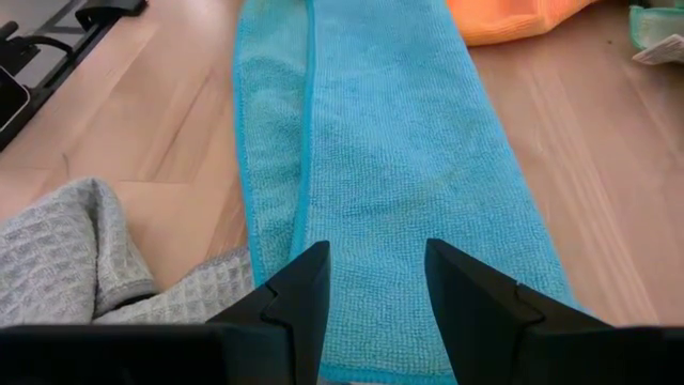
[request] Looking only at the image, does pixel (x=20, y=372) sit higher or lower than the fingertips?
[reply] lower
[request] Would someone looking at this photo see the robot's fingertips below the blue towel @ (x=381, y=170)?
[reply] yes
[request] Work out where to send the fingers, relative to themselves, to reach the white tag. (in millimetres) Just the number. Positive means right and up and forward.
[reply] [+202, +63, +150]
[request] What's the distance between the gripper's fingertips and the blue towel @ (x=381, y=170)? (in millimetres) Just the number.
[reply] 98
